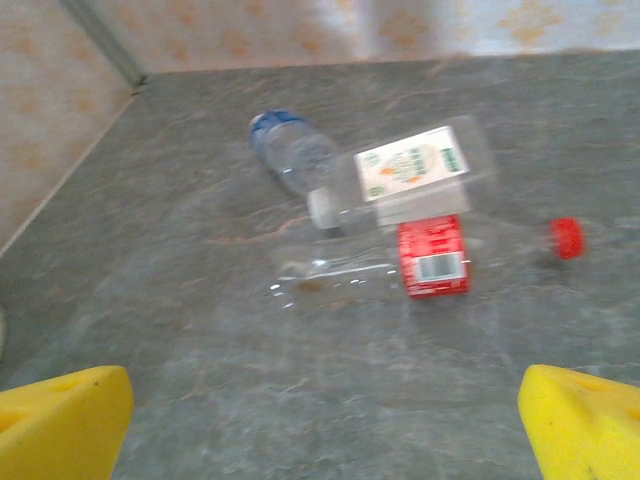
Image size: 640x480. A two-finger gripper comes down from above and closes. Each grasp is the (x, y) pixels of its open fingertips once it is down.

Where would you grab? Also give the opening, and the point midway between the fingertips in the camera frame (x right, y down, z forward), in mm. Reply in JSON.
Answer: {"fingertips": [[532, 258], [589, 248]], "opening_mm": 40, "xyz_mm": [180, 13, 296]}

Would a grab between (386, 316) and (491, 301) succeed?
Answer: No

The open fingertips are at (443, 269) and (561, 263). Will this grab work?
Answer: No

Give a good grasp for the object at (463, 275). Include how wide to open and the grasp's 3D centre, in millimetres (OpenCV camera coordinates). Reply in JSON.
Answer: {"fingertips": [[384, 269], [477, 256]], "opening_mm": 72, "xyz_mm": [84, 21, 308]}

